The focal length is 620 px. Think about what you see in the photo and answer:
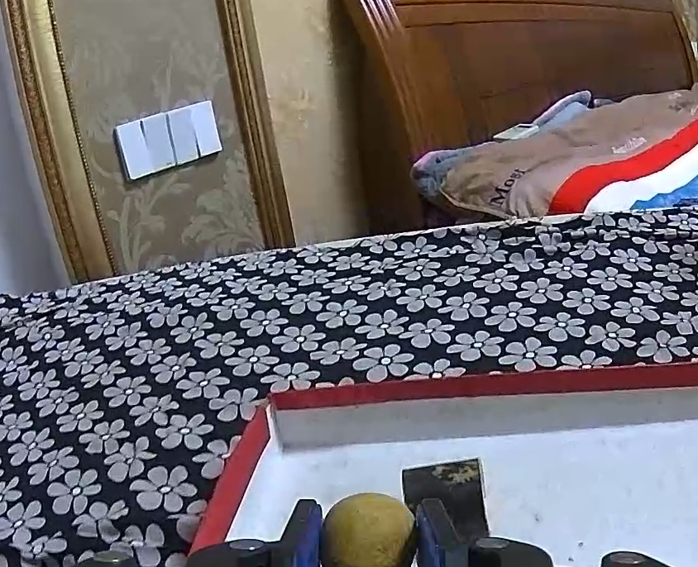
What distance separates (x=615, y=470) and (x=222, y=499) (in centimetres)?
18.7

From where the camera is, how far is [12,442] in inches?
15.00

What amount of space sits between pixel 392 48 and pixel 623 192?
1.711ft

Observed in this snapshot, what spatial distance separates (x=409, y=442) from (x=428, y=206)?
0.913 m

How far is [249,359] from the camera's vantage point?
434mm

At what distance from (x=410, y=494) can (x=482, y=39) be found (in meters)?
1.326

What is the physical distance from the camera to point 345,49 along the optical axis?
121.9 cm

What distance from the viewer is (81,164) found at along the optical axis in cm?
86.4

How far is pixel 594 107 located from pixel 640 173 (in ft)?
1.882

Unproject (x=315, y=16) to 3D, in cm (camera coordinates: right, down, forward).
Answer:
(-6.9, -53.6, 115.5)

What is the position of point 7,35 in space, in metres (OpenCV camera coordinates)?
(-0.493, -0.376, 0.753)

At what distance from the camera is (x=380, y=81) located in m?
1.177

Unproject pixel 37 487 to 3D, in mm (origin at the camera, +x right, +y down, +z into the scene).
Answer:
(-192, 119, 330)

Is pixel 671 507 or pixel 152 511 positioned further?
pixel 152 511

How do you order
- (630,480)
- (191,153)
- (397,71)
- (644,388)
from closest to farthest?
(630,480)
(644,388)
(191,153)
(397,71)

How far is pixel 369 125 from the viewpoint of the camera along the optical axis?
4.072 feet

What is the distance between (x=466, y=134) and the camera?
129.7cm

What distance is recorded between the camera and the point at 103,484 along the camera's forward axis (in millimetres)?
323

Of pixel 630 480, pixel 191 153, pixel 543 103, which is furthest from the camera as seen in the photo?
pixel 543 103

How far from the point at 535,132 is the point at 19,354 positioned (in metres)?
1.196

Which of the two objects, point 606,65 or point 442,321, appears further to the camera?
point 606,65

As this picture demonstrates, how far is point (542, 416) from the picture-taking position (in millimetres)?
302

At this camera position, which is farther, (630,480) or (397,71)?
(397,71)
